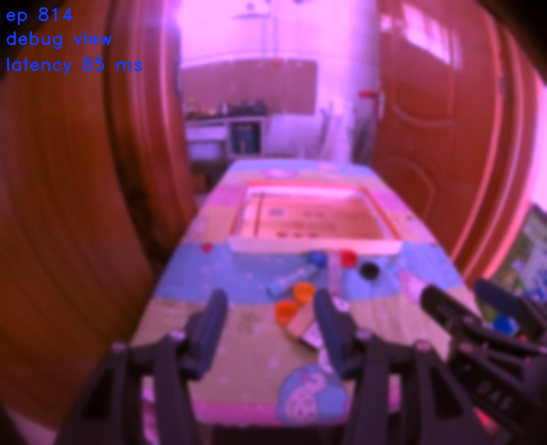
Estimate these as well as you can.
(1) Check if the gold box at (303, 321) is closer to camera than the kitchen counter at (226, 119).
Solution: yes
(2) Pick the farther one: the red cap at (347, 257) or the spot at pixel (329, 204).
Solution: spot at pixel (329, 204)
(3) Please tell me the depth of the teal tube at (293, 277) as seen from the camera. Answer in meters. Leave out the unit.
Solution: 0.290
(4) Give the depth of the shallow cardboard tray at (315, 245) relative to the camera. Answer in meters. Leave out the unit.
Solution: 0.325
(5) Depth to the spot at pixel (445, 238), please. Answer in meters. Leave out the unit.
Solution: 0.571
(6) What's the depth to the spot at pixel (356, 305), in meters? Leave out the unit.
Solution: 0.255
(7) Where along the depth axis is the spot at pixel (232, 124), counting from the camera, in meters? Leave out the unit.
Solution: 1.675
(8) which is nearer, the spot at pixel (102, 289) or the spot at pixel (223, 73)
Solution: spot at pixel (102, 289)
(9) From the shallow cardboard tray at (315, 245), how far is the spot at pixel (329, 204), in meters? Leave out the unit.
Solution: 0.176
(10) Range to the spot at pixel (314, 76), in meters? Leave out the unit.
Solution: 1.675
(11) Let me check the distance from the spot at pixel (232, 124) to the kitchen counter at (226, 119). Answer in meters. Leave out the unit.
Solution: 0.134
